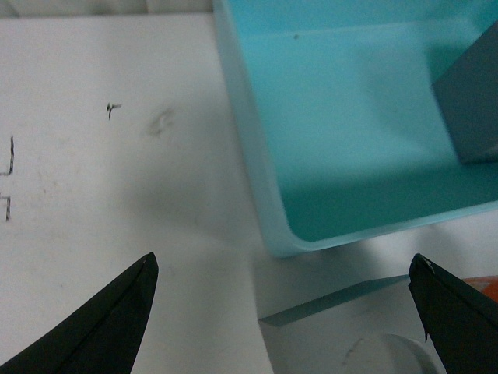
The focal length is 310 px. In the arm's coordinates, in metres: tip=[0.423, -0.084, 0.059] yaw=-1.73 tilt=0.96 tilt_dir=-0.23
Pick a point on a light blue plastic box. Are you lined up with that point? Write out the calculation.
Light blue plastic box: pixel (352, 161)
Where the gripper would land if lowered vertically: (238, 301)
Error right in the image ≈ 0.098 m
Error up in the image ≈ 0.119 m
Image right, in the arm's axes = (cos(yaw), sin(yaw)) = (cos(-1.73), sin(-1.73)) = (-0.159, -0.987)
Image up, in the arm's axes = (-sin(yaw), cos(yaw)) = (0.987, -0.159)
Move = error right × image right + error up × image up = 0.098 × (-0.159, -0.987) + 0.119 × (0.987, -0.159) = (0.102, -0.116) m
Target = tip + move = (0.423, -0.084) + (0.102, -0.116) = (0.525, -0.200) m
Distance to move = √(0.102² + (-0.116)²) = 0.154 m
Lined up (within 0.02 m)? 0.154 ≥ 0.02, so no
